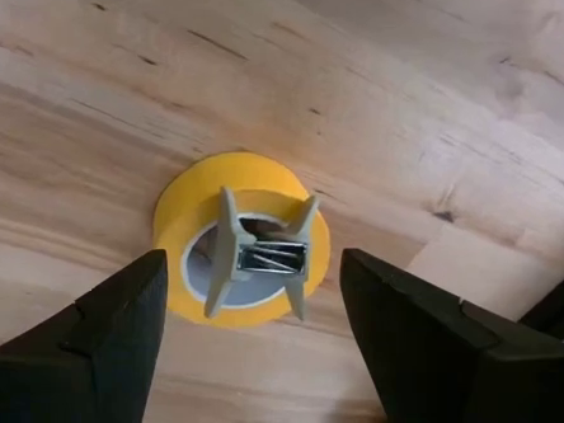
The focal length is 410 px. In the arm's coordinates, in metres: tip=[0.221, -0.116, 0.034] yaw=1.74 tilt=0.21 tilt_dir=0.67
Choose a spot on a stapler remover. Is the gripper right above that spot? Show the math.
Stapler remover: pixel (261, 255)
Spot straight below the gripper: (256, 241)
Error right in the image ≈ 0.001 m
Error up in the image ≈ -0.004 m
Image right, in the arm's axes = (cos(yaw), sin(yaw)) = (cos(1.74), sin(1.74)) = (-0.168, 0.986)
Image up, in the arm's axes = (-sin(yaw), cos(yaw)) = (-0.986, -0.168)
Move = error right × image right + error up × image up = 0.001 × (-0.168, 0.986) + (-0.004) × (-0.986, -0.168) = (0.004, 0.002) m
Goal = tip + move = (0.221, -0.116) + (0.004, 0.002) = (0.225, -0.114) m
Length of the move = √(0.004² + 0.002²) = 0.004 m
Lined up (within 0.02 m)? 0.004 < 0.02, so yes
